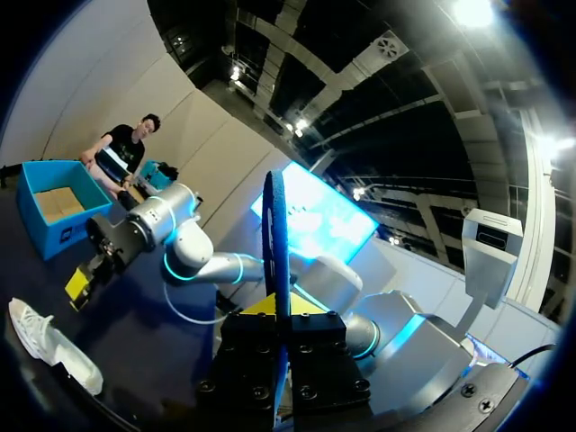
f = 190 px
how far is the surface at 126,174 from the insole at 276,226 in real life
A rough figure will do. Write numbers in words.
One hundred sixty-six centimetres

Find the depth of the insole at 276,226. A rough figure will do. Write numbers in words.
Nine centimetres

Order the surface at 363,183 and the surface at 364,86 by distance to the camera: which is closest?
The surface at 364,86

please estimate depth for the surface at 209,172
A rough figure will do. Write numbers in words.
Two hundred ten centimetres

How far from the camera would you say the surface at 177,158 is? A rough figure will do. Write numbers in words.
Two hundred three centimetres

